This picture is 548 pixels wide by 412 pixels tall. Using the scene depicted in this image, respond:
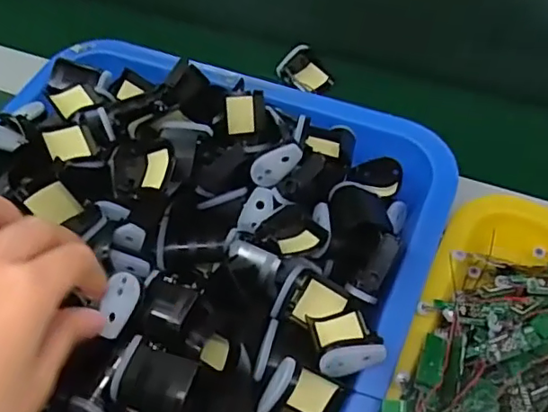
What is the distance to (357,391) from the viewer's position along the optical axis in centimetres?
29.8

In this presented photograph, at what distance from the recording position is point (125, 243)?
32.1 cm

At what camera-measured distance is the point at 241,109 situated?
1.260ft

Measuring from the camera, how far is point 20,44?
0.655m

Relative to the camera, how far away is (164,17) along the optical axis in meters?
0.801

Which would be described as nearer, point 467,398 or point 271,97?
point 467,398

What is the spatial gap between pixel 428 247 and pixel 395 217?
0.044 meters

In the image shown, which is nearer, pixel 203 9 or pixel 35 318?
pixel 35 318

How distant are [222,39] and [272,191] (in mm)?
533

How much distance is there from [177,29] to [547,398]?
68.5 centimetres

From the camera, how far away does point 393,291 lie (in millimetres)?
327

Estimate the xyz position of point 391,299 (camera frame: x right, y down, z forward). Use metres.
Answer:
(0.069, 0.054, 0.325)

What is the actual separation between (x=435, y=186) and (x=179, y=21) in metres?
0.571

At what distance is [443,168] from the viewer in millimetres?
367

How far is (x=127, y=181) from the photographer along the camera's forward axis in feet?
1.112

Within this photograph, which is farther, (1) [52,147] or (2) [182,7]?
(2) [182,7]

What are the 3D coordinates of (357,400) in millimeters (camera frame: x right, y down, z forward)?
(45, 103, 295)

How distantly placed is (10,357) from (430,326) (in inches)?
8.78

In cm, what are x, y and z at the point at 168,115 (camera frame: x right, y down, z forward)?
(-6.7, -5.7, 35.4)

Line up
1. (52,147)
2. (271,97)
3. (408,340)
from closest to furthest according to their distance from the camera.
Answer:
1. (408,340)
2. (52,147)
3. (271,97)

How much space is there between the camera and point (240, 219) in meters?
0.359

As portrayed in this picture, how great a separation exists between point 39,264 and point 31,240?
24mm

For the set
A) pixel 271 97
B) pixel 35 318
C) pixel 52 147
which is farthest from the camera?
pixel 271 97
